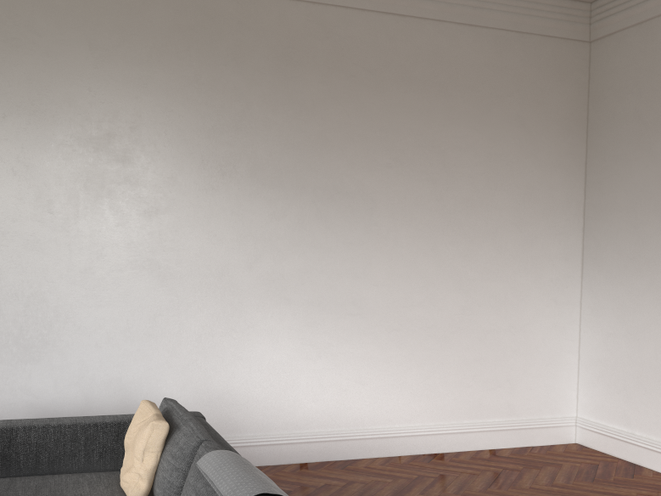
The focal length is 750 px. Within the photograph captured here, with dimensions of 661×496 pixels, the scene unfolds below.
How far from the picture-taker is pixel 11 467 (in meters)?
4.17

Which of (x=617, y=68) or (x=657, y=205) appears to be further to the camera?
(x=617, y=68)

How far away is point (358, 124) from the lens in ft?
20.3

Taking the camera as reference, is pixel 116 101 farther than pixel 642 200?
No

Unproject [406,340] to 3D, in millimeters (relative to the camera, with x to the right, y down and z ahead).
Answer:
(634, 776, 6327)

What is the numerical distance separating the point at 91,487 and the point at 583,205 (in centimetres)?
501

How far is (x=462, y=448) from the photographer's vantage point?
6.51m

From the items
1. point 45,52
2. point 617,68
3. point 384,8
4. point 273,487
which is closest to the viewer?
point 273,487

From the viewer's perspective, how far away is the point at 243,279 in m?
5.81

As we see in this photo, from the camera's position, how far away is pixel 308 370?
6.00 meters

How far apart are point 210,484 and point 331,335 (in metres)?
3.15

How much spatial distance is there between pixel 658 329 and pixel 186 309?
12.3 feet

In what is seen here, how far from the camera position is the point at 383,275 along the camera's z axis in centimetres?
625

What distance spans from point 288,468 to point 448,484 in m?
1.23

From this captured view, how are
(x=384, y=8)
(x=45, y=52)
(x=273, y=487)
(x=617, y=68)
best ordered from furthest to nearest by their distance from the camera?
(x=617, y=68)
(x=384, y=8)
(x=45, y=52)
(x=273, y=487)

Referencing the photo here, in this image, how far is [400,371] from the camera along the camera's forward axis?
6310mm

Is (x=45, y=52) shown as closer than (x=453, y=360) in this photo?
Yes

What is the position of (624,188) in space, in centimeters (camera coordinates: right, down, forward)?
(250, -50, 655)

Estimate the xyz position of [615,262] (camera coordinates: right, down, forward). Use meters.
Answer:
(2.46, 0.13, 6.60)

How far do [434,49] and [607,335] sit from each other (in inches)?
114

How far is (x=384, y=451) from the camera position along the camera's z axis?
6.23 m

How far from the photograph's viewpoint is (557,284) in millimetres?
6891

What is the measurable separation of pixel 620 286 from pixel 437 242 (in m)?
1.62
